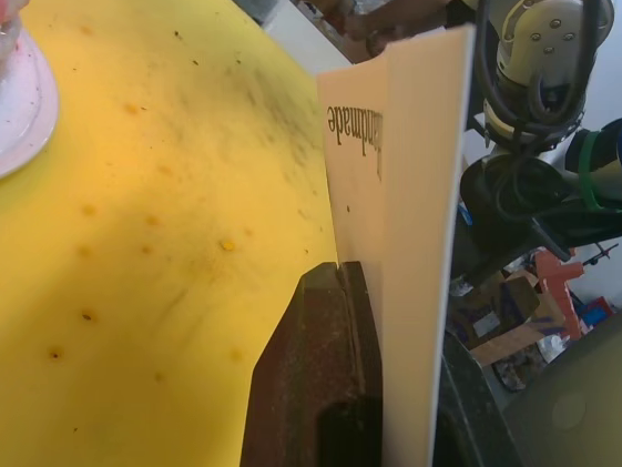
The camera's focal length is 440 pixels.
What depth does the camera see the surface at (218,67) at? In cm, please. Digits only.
29.6
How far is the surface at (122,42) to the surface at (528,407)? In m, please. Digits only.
0.289
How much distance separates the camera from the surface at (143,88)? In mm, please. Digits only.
225
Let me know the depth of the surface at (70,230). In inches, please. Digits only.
5.8
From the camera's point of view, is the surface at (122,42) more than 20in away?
no
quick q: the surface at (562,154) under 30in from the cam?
yes
